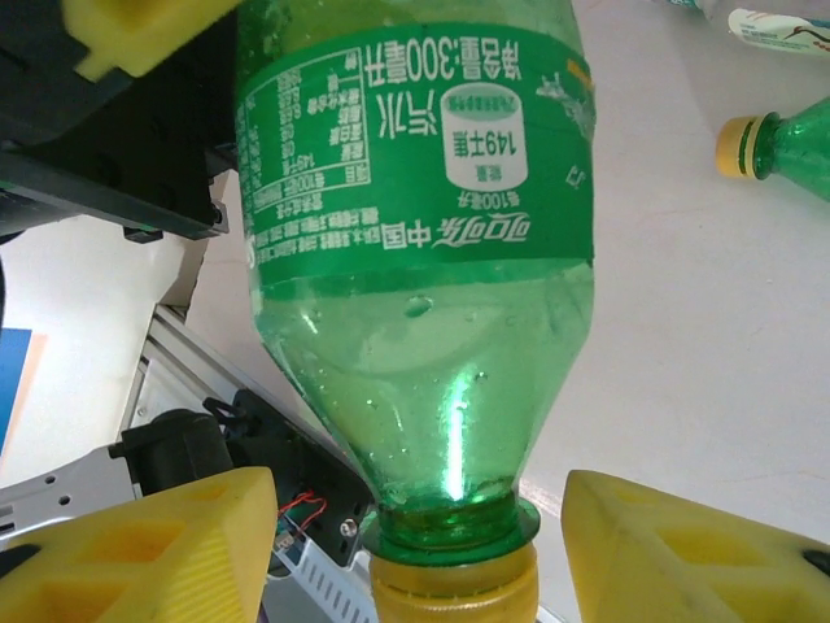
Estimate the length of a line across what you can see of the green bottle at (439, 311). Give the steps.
True span ≈ 5.5 cm
Edge pixels: (253, 311), (592, 311)
Span in the image = 592 - 253 = 339 px
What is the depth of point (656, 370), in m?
0.291
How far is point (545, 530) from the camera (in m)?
0.320
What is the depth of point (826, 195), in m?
0.231
